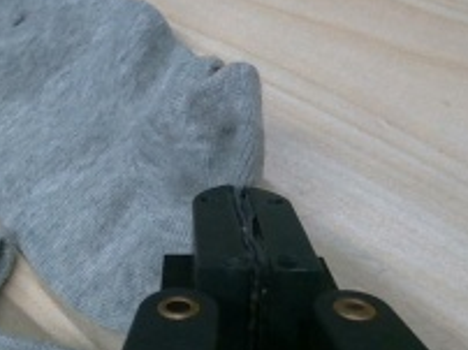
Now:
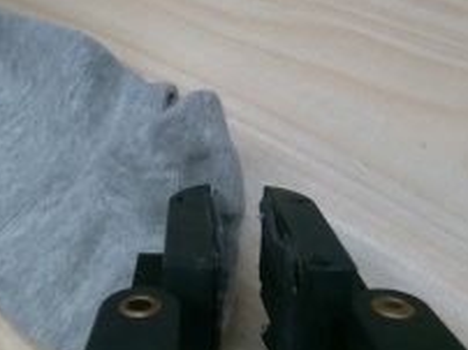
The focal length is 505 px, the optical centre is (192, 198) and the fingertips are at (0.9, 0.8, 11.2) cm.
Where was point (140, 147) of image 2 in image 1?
[176, 116]
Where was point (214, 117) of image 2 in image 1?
[248, 89]
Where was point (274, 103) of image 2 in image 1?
[298, 64]
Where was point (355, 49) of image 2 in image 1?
[378, 11]
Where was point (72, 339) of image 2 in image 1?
[90, 297]
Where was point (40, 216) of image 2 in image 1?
[74, 175]
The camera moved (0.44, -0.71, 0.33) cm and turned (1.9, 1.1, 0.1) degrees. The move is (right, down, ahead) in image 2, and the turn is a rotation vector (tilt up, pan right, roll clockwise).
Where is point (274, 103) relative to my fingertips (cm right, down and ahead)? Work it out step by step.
Same point in image 1: (298, 64)
Lens distortion: small
Corrected for the turn = (298, 64) rotated by (-1.9, -1.1, -0.1) degrees = (287, 82)
Shift in y = 82 - 103 = -21 px
Pixels from centre = 82 - 198 = -116 px
Depth = (focal length · move down - pixels from centre · move ahead) / shift = (505 · (-0.71) - (-116) · 0.33) / (-21) = (-358.55 - (-38.28)) / (-21) = -320.27 / (-21) = 15.3 cm
Right of the camera = (x - centre x) · depth / focal length = (274 - 192) · 15.3 / 505 = 2.5 cm
Down from the camera = (y - centre y) · depth / focal length = (103 - 198) · 15.3 / 505 = -2.9 cm
From the fingertips = (right, down, depth) - fingertips = (2.5, -2.9, 15.3) - (0.9, 0.8, 11.2) = (1.6, -3.7, 4.1) cm
Between the fingers? no
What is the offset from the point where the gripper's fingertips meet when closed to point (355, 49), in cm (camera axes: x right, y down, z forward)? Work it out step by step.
Same point in image 1: (378, 11)
Lens distortion: small, but the shift is too small to rely on once the turn is undone
Estimated depth ≈ 15.6 cm
Right of the camera = (x - centre x) · depth / focal length = (355 - 192) · 15.6 / 505 = 5.0 cm
Down from the camera = (y - centre y) · depth / focal length = (49 - 198) · 15.6 / 505 = -4.6 cm
From the fingertips = (right, down, depth) - fingertips = (5.0, -4.6, 15.6) - (0.9, 0.8, 11.2) = (4.1, -5.4, 4.4) cm
Between the fingers? no
